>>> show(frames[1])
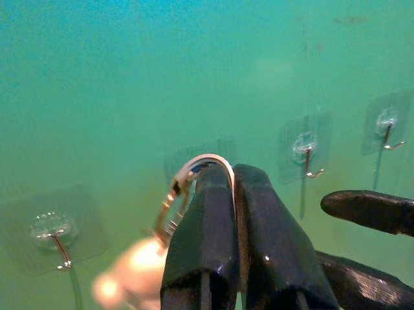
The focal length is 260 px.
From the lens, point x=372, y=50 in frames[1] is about 220mm away.
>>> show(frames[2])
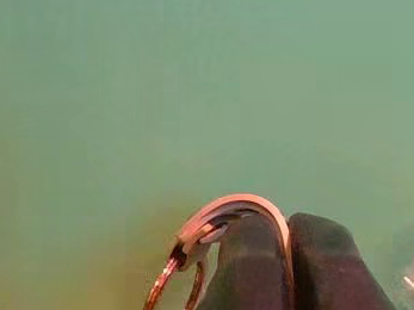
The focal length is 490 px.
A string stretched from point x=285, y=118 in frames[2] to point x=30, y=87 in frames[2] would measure 66mm.
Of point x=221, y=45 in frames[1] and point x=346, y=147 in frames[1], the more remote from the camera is point x=346, y=147 in frames[1].
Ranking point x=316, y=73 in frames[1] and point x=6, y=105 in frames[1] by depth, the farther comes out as point x=316, y=73 in frames[1].
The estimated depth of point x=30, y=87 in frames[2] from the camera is 114mm.
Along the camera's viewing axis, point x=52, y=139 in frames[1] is 152mm out.
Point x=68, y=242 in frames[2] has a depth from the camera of 128mm.
